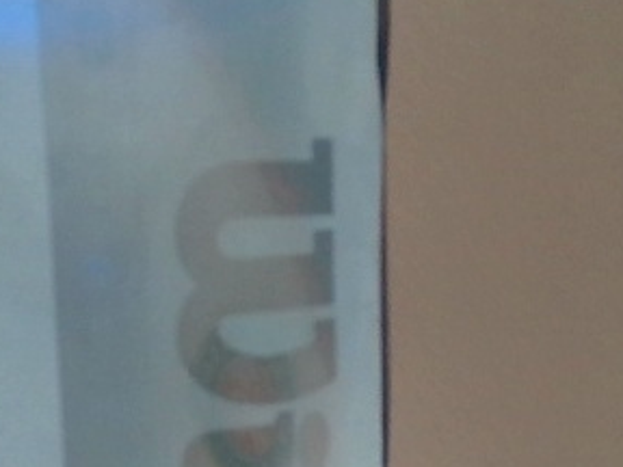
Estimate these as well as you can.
[INFO] viewer distance to the can near x=96, y=338: 0.077m
[INFO] viewer distance to point x=200, y=61: 0.080m
[INFO] viewer distance to point x=267, y=178: 0.084m
[INFO] viewer distance to point x=282, y=197: 0.085m
